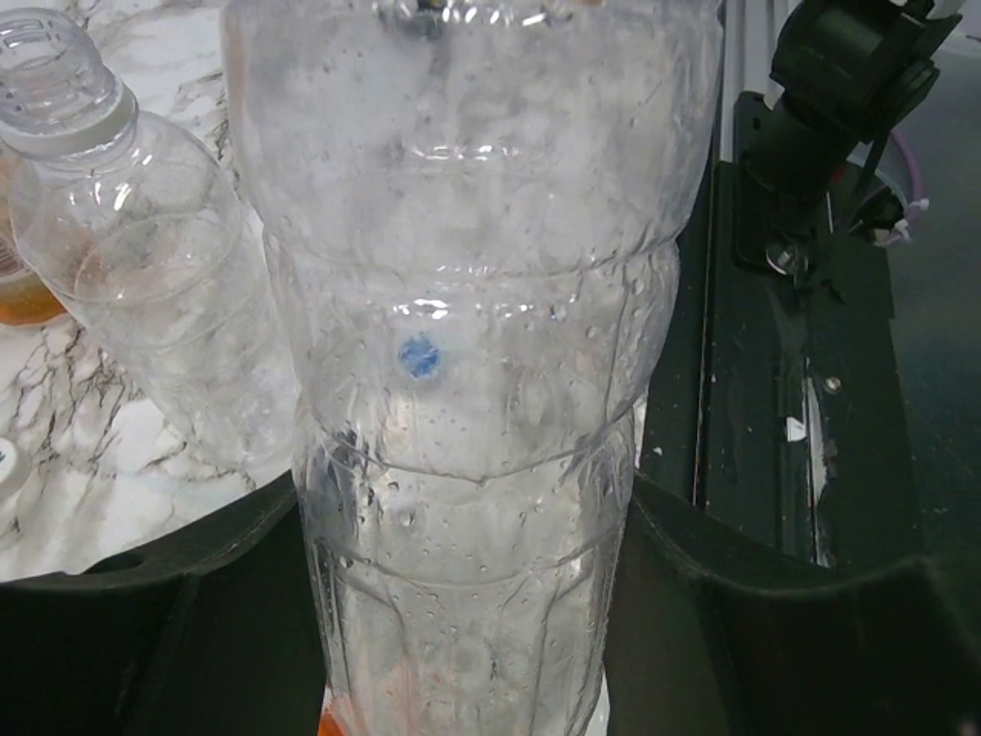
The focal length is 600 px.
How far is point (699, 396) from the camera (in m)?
0.368
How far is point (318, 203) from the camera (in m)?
0.061
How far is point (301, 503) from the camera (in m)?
0.102
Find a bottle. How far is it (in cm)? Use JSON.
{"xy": [127, 218], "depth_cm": 16.4}
